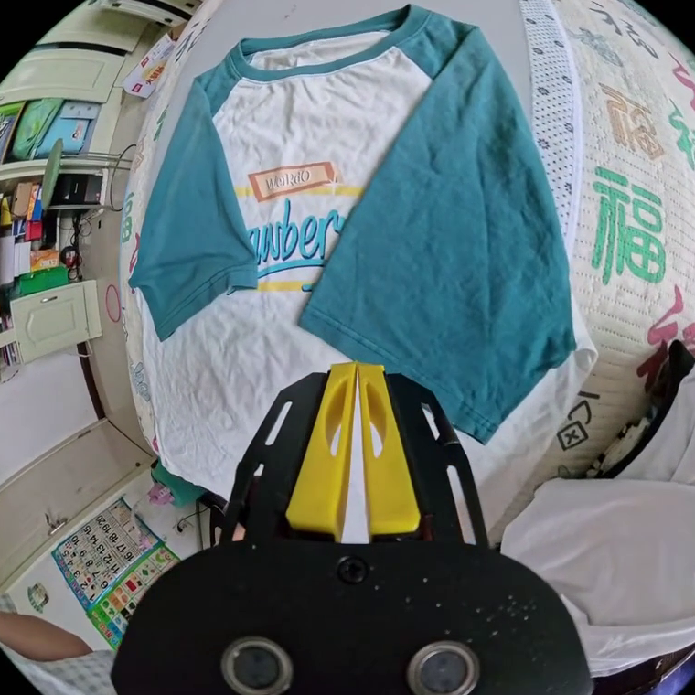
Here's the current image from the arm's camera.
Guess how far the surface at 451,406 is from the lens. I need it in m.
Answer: 0.209 m
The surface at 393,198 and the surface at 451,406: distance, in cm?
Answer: 17.9 cm
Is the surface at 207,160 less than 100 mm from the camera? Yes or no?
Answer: no
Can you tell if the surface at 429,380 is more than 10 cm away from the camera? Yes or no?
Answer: yes
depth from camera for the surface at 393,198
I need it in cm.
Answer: 18.4 cm
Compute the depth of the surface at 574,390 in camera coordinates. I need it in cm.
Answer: 17.8 cm
